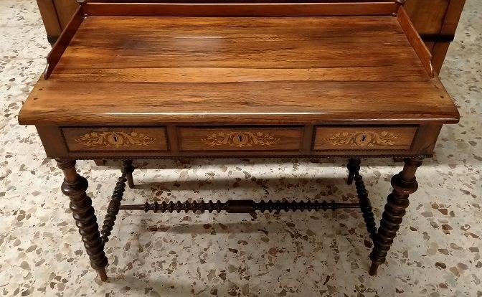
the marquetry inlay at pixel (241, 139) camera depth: 188cm.
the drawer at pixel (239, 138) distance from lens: 188cm.
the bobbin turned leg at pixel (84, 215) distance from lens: 210cm.
